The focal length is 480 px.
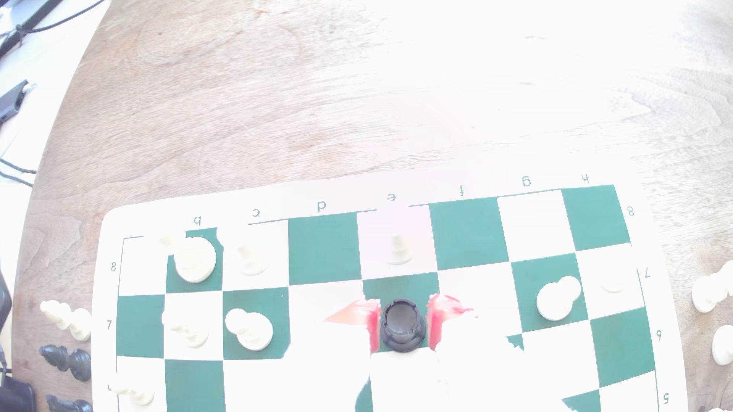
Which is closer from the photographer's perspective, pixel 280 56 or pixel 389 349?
pixel 389 349

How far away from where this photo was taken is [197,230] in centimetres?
25.1

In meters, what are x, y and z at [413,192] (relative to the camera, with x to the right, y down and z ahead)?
(0.015, -0.012, 0.253)

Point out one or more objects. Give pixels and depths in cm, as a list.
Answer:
- black rook (402,326): 19.3 cm

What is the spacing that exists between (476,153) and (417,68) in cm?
7.5

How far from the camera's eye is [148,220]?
256mm

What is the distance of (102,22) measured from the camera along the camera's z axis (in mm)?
368

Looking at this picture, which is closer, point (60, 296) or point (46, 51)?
point (60, 296)

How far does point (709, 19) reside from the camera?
0.326m

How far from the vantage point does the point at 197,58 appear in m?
0.316

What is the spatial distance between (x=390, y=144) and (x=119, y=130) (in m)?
0.203

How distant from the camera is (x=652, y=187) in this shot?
0.809 feet

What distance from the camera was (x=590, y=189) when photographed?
0.812ft

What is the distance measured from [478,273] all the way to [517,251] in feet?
0.079

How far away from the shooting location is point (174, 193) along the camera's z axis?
263mm

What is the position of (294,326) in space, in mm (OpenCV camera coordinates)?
(-45, 55, 224)

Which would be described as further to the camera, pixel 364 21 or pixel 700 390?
pixel 364 21

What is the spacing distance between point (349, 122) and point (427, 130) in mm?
46
